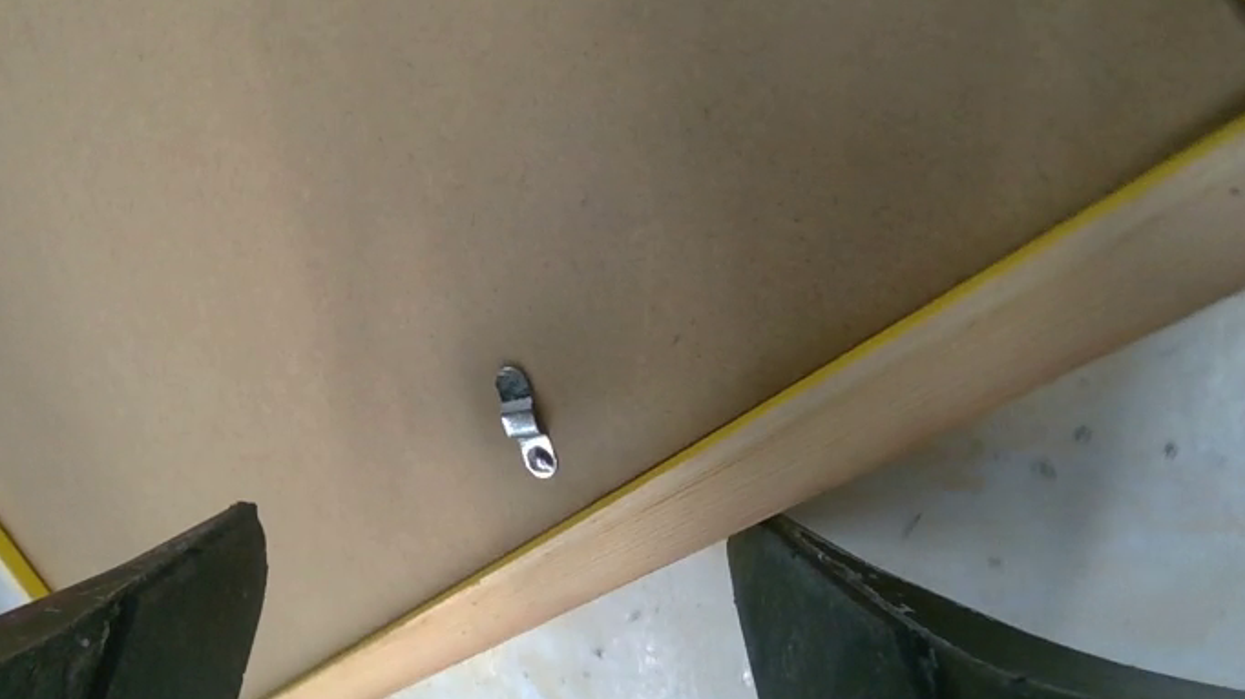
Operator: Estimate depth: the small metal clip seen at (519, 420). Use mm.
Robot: 164 mm
